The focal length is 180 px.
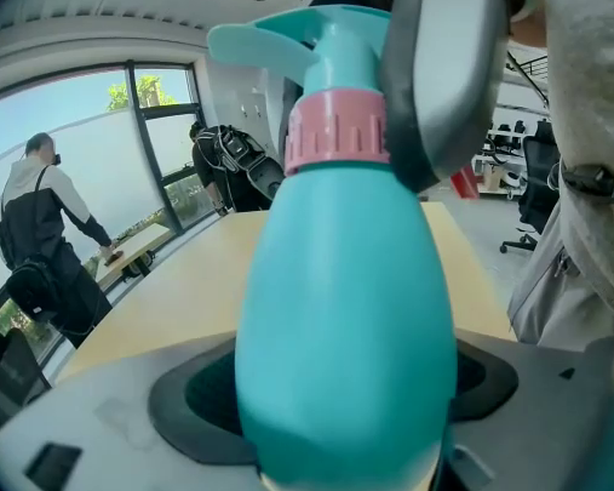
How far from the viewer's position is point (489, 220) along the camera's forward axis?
1.566 meters

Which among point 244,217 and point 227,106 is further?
point 227,106

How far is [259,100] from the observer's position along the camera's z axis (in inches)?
88.04

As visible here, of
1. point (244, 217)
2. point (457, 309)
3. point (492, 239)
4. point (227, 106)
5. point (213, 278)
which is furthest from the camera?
point (227, 106)

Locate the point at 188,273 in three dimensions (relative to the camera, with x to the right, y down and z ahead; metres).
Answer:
(-0.385, 0.090, 0.555)

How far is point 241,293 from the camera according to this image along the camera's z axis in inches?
16.66

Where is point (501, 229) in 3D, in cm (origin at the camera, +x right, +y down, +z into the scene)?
(220.4, -16.9, 138.0)

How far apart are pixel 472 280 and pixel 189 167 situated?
2.973 metres

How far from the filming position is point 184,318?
389 millimetres

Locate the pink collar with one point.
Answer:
[334,131]

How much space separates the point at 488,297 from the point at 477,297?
2.1cm

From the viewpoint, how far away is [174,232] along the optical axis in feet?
7.218

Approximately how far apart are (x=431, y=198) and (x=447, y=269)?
273.7 centimetres

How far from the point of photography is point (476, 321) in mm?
202

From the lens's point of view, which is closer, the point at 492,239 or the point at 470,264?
the point at 470,264

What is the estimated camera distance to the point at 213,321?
0.366m

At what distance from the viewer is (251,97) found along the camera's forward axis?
2089 millimetres

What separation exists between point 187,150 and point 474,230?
3733 millimetres

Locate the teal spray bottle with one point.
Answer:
(346, 343)
